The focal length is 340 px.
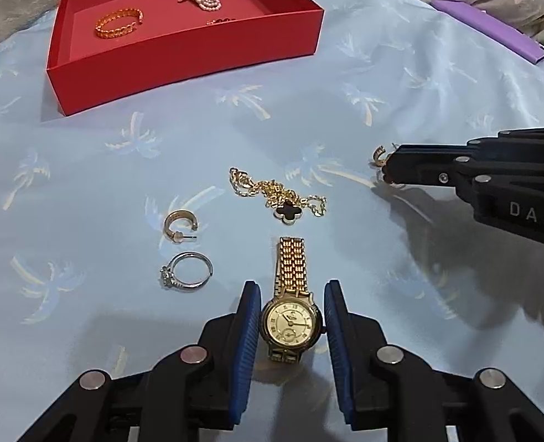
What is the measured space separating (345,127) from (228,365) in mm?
199

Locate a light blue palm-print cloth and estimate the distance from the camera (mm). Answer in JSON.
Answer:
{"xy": [14, 340], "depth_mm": 123}

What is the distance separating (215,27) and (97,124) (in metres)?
0.118

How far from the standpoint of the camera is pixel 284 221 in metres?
0.177

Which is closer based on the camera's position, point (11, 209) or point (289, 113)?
point (11, 209)

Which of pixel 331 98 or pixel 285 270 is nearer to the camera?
pixel 285 270

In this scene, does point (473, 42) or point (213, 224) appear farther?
point (473, 42)

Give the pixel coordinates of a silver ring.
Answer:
(186, 271)

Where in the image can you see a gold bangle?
[118,22]

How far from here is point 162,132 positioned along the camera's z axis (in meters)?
0.221

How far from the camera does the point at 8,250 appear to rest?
154 millimetres

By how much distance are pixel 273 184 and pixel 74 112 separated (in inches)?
7.14

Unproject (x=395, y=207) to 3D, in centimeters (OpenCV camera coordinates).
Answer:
(7.2, -0.7, 18.8)

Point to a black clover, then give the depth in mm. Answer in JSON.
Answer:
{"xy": [276, 193], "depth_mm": 191}

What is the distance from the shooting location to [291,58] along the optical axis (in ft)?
0.963

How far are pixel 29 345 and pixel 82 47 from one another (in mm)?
308

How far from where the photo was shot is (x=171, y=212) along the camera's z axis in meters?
0.176

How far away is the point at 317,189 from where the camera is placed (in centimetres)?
19.5

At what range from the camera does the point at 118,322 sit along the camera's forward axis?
0.451 feet

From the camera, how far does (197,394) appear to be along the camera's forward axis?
69 millimetres

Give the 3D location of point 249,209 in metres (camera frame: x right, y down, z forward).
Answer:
(-0.012, -0.006, 0.183)

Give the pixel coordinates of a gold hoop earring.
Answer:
[180,225]

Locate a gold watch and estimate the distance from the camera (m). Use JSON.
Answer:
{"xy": [291, 319], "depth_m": 0.112}
